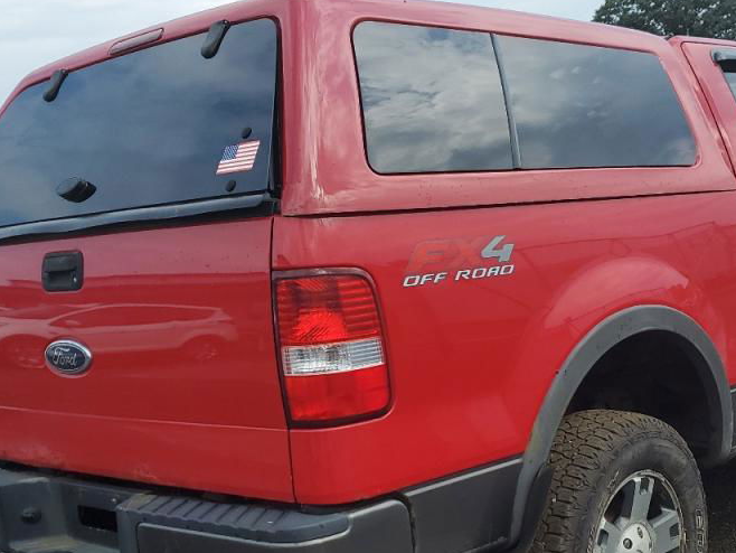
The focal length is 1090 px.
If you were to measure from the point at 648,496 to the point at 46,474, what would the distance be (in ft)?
5.71

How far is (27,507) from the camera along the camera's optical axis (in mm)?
3034

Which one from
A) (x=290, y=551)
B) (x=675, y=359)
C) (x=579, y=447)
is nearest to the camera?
(x=290, y=551)

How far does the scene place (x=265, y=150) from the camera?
2.59 metres

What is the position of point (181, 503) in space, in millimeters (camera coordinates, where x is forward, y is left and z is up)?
(2695, 460, -560)

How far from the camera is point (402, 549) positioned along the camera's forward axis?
8.27ft

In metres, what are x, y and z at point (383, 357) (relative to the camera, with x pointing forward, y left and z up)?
(2.49, -0.03, -0.19)

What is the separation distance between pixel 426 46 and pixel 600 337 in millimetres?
910

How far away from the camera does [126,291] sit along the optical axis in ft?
9.15

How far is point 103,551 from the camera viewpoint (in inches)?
113

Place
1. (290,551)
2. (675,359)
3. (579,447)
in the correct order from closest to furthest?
1. (290,551)
2. (579,447)
3. (675,359)

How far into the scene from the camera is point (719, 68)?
4.01 meters

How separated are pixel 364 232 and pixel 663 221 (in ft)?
4.02

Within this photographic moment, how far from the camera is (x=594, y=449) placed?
9.53 ft

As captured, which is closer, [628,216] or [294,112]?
[294,112]

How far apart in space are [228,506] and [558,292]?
1033 millimetres

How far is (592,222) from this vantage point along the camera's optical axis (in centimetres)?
307

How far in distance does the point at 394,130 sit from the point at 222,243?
1.69ft

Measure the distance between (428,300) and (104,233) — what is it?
2.88ft

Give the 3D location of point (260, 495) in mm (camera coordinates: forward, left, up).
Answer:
(2554, 254, -514)

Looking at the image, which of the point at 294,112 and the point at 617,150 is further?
the point at 617,150

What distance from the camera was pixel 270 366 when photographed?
8.15ft
